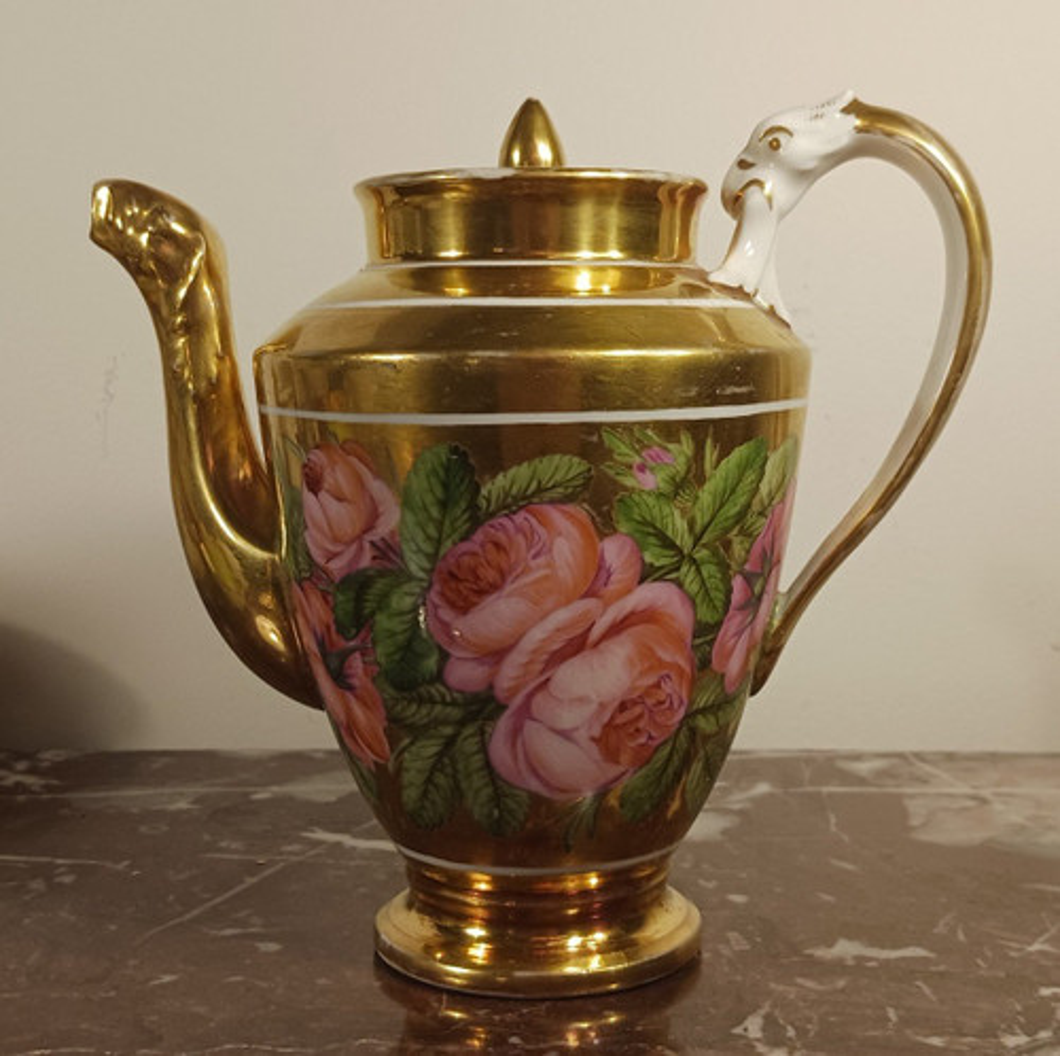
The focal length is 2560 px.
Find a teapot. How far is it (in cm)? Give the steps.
Pixel: (531, 514)
Edges: (442, 984), (601, 170)
Size in the image = √((601 − 442)² + (984 − 170)²) = 829 px
True size ≈ 20.3 cm
Distance = focal length × true size ÷ size in the image = 2560 × 20.3 ÷ 829 = 62.7 cm
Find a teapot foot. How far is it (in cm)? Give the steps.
Pixel: (537, 927)
Edges: (376, 931), (698, 927)
Size in the image = √((698 − 376)² + (931 − 927)²) = 322 px
True size ≈ 8.2 cm
Distance = focal length × true size ÷ size in the image = 2560 × 8.2 ÷ 322 = 65.2 cm
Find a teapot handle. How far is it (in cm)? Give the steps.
Pixel: (961, 314)
Edges: (762, 683), (851, 94)
Size in the image = √((851 − 762)² + (683 − 94)²) = 596 px
True size ≈ 15.4 cm
Distance = focal length × true size ÷ size in the image = 2560 × 15.4 ÷ 596 = 66.1 cm
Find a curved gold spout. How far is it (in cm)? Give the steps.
Pixel: (206, 427)
Edges: (143, 185), (287, 694)
Size in the image = √((287 − 143)² + (694 − 185)²) = 529 px
True size ≈ 13.8 cm
Distance = focal length × true size ÷ size in the image = 2560 × 13.8 ÷ 529 = 66.8 cm
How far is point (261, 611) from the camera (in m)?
0.67
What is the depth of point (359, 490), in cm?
61.5
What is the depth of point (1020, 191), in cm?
85.8
